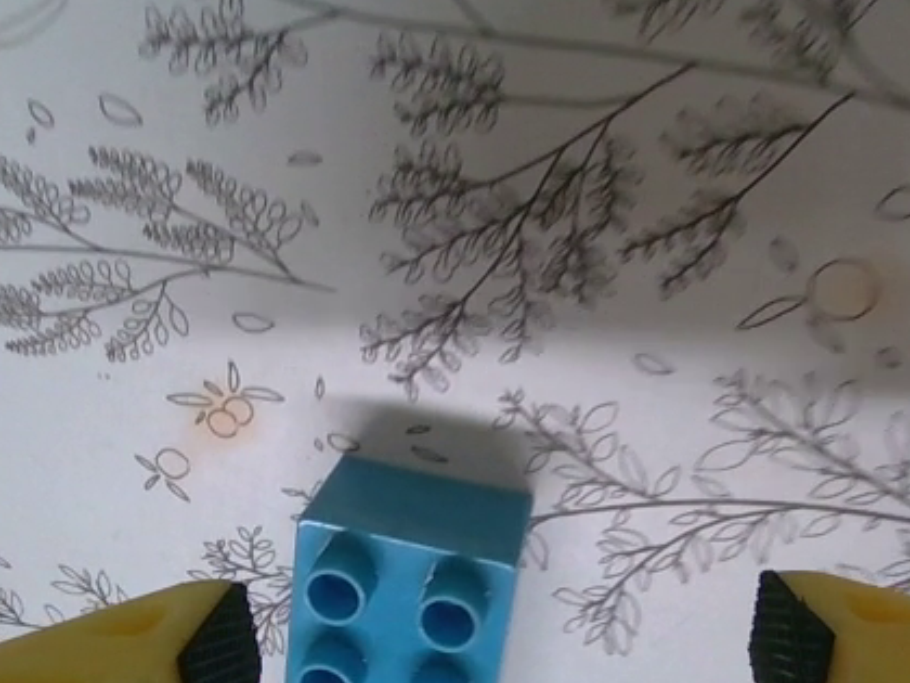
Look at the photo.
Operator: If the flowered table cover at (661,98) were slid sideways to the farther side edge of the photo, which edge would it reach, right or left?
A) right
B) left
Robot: B
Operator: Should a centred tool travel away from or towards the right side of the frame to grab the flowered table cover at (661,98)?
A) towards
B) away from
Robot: A
